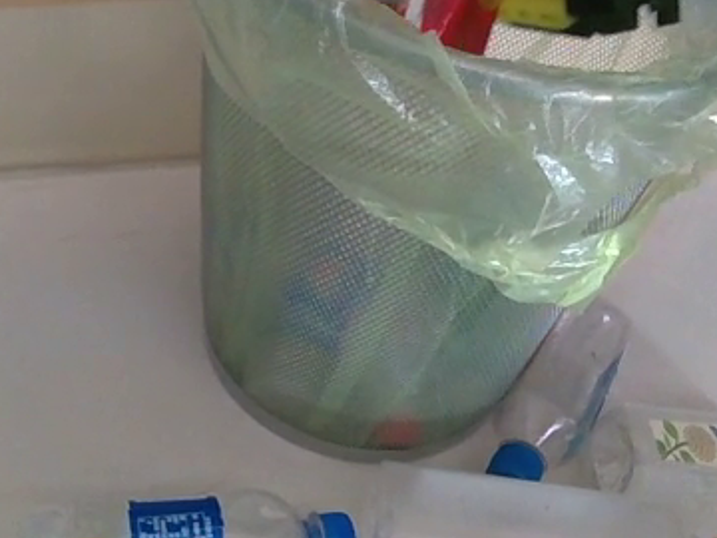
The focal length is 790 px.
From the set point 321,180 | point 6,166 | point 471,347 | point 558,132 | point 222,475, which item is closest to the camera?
point 558,132

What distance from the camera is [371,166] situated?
0.970 ft

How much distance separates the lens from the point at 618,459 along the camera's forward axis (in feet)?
1.48

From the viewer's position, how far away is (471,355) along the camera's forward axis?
393mm

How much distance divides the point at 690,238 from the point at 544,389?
314 millimetres

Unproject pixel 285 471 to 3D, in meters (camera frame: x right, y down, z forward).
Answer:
(-0.042, 0.118, 0.455)

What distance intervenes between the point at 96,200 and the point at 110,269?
0.240 feet

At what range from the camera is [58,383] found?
46.9 cm

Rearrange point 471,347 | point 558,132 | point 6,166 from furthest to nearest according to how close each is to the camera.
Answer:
1. point 6,166
2. point 471,347
3. point 558,132

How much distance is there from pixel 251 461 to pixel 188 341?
9.7 cm

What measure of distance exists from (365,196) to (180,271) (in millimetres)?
276

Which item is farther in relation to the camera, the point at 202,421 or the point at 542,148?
the point at 202,421

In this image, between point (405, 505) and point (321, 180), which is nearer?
point (321, 180)

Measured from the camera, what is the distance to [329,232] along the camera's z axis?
0.34 metres

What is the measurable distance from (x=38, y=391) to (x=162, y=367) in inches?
2.81

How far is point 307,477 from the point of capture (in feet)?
1.49

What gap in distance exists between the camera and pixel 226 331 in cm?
45.8

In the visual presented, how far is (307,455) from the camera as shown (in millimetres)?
465

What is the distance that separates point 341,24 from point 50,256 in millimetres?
353

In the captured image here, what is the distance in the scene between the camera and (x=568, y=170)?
26.6 centimetres

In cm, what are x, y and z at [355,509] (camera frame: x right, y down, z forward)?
(-0.1, 13.8, 44.7)

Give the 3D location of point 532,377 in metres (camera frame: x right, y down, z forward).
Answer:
(0.109, 0.068, 0.481)
